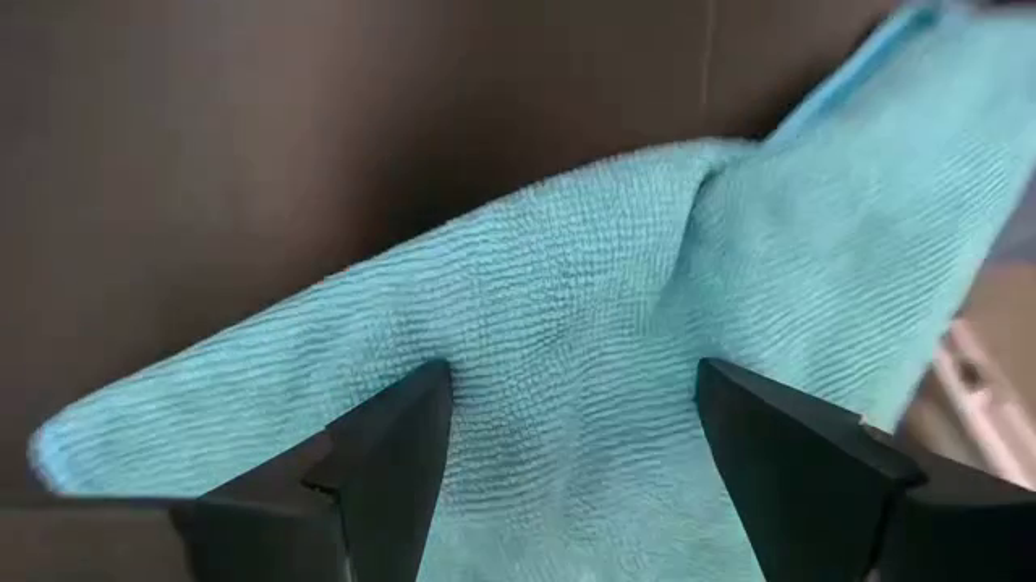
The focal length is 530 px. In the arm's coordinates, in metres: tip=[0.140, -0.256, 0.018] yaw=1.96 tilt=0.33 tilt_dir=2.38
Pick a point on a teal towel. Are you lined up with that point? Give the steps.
Teal towel: at (779, 256)
Where the gripper would land: (570, 387)
Gap right in the picture ≈ 0.041 m
Gap up in the picture ≈ 0.026 m
Picture right, in the arm's axes = (cos(yaw), sin(yaw)) = (cos(1.96), sin(1.96)) = (-0.379, 0.925)
Picture up, in the arm's axes = (-sin(yaw), cos(yaw)) = (-0.925, -0.379)
Move = gap right * picture right + gap up * picture up = 0.041 * (-0.379, 0.925) + 0.026 * (-0.925, -0.379) = (-0.040, 0.028) m
Target = tip + move = (0.140, -0.256) + (-0.040, 0.028) = (0.100, -0.228) m
Length of the move = sqrt((-0.040)^2 + 0.028^2) = 0.049 m
Lined up (within 0.02 m)? 0.049 >= 0.02, so no
